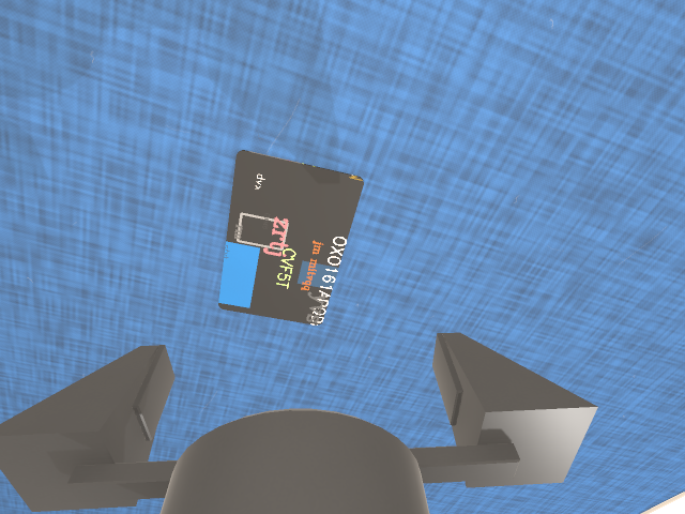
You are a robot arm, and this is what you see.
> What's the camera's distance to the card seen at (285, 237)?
about 0.195 m
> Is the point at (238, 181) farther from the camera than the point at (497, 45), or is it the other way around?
the point at (238, 181)
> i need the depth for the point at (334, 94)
about 0.162 m
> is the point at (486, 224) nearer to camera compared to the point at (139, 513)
yes
